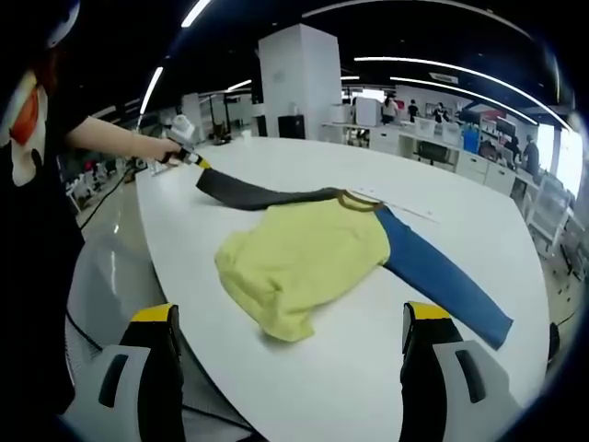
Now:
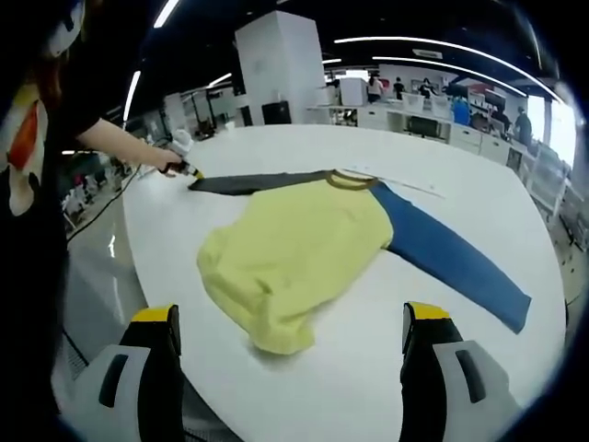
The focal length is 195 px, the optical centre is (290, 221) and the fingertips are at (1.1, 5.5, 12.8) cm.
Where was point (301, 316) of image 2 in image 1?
[303, 312]
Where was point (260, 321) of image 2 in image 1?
[270, 313]
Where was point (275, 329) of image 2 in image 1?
[282, 320]
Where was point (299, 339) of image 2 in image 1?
[301, 330]
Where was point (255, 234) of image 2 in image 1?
[269, 242]
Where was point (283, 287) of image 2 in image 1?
[292, 287]
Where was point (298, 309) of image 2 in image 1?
[303, 305]
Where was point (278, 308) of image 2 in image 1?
[286, 303]
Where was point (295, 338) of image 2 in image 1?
[298, 329]
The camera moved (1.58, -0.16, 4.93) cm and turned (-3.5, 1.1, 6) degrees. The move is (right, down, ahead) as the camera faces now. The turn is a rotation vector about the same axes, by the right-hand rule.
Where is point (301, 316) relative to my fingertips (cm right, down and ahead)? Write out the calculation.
Match in image 1: (303, 312)
Lens distortion: small
Without the rotation = (303, 312) rotated by (3.5, -1.1, -6) degrees = (308, 296)
Disparity in y = 296 − 316 = -20 px
Pixels from centre = 296 − 221 = 75 px
Depth = (focal length × move down − pixels from centre × move ahead) / disparity = (195 × (-0.16) − 75 × 4.93) / (-20) = (-31.2 − 369.75) / (-20) = -400.95 / (-20) = 20.0 cm
Right of the camera ≈ 1.2 cm
Down from the camera ≈ 10.6 cm
Offset = (right, down, depth) − fingertips = (1.2, 10.6, 20.0) − (1.1, 5.5, 12.8) = (0.1, 5.1, 7.2) cm
Would the fingertips close on that exact spot? no
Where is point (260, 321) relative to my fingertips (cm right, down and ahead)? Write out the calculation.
Match in image 1: (270, 313)
Lens distortion: too large to triangulate
Estimated depth ≈ 18.4 cm
Right of the camera ≈ -3.1 cm
Down from the camera ≈ 10.5 cm
Offset = (right, down, depth) − fingertips = (-3.1, 10.5, 18.4) − (1.1, 5.5, 12.8) = (-4.2, 5.0, 5.6) cm
Would the fingertips close on that exact spot? no
